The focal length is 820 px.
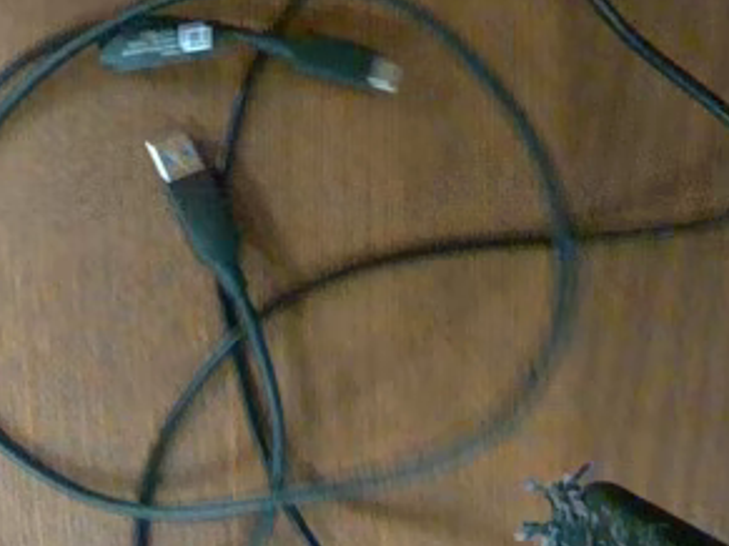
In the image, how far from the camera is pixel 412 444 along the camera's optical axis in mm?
250

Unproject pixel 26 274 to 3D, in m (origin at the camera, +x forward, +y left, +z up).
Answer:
(0.230, 0.101, -0.001)

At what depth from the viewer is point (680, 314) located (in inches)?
10.29

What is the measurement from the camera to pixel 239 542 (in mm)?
242

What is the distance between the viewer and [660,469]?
262 mm

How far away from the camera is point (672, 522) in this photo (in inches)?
3.61

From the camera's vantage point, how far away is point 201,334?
239mm

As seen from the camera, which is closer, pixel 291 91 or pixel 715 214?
pixel 291 91

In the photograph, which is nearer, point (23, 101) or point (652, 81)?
point (23, 101)

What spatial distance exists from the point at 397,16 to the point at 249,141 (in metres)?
0.058

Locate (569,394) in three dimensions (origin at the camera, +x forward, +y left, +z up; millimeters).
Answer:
(257, -58, -35)

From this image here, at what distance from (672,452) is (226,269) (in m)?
0.141

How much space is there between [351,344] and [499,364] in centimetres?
4.4

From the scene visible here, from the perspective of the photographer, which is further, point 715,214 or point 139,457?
point 715,214

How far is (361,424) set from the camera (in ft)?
0.811

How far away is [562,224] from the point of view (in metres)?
0.254

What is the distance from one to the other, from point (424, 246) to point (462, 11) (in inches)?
2.78

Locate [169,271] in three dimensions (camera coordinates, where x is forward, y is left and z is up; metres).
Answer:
(0.237, 0.058, 0.000)

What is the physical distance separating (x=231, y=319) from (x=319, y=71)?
77mm

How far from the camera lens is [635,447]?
10.25 inches

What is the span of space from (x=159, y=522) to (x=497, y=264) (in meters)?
0.126
